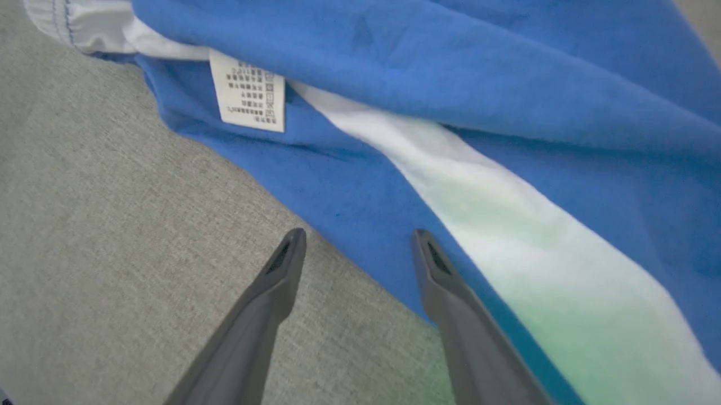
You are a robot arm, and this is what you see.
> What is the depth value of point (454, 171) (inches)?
3.6
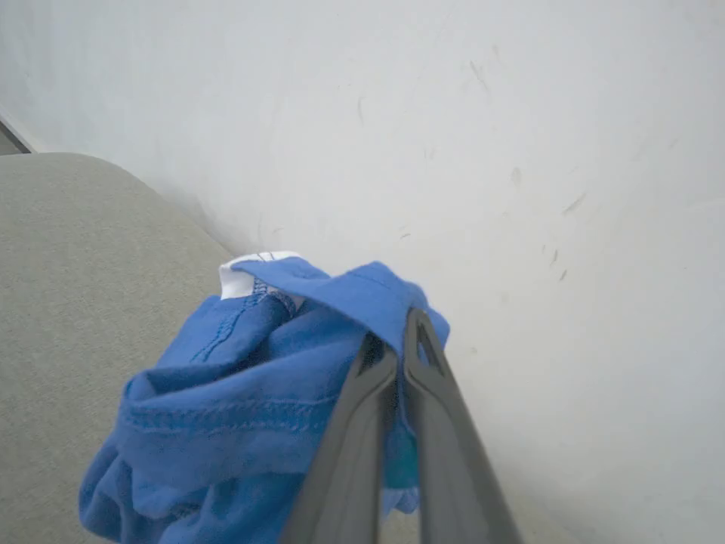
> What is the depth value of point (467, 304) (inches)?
17.6
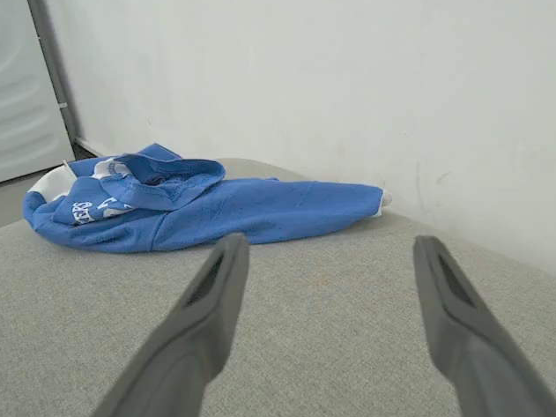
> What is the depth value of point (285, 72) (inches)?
27.1
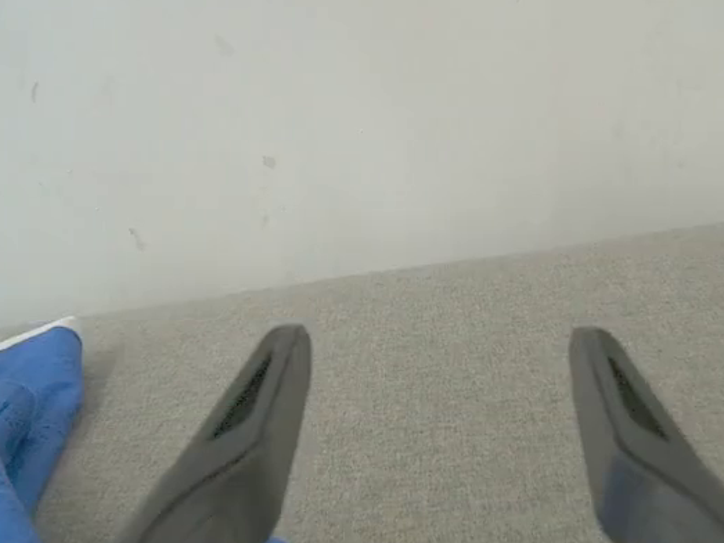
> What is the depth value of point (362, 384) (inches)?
12.4
